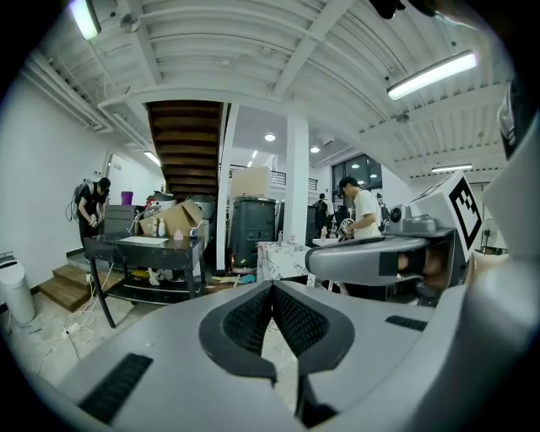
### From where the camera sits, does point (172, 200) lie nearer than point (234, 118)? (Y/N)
N.

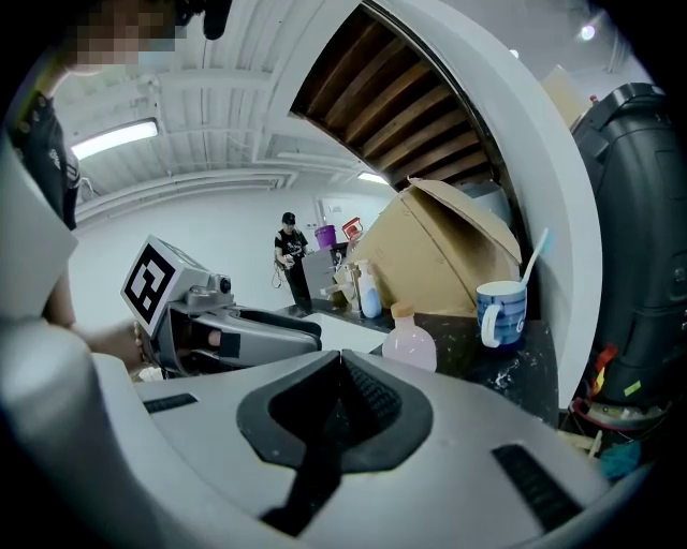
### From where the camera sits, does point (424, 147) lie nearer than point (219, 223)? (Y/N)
Y.

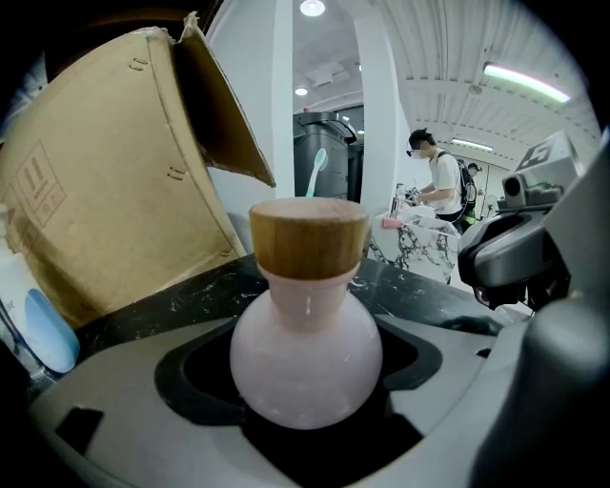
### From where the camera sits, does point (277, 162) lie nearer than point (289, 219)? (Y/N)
N.

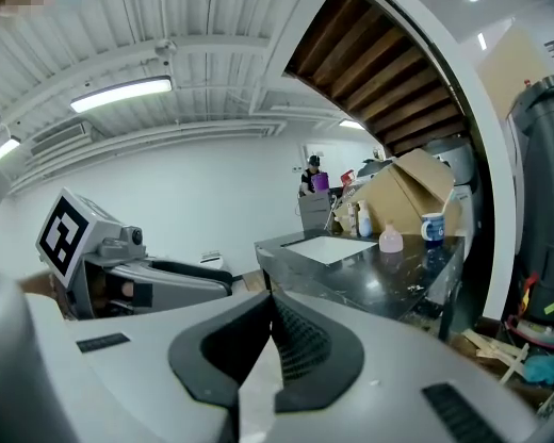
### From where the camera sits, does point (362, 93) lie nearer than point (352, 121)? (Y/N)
Y.

